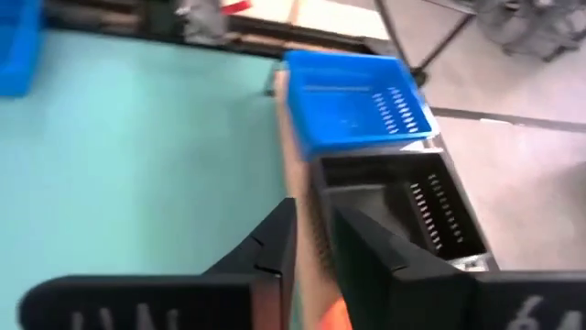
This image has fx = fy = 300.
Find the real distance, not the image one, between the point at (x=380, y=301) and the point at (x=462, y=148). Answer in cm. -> 203.4 centimetres
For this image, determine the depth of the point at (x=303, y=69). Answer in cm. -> 32.6 centimetres
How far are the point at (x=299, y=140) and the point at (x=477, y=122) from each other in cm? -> 211.5 centimetres
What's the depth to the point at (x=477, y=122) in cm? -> 200.0 centimetres
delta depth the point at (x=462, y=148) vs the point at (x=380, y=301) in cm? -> 175.1 centimetres
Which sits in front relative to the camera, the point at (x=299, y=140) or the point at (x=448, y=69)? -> The point at (x=299, y=140)
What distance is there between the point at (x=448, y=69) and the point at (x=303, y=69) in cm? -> 225.6 centimetres
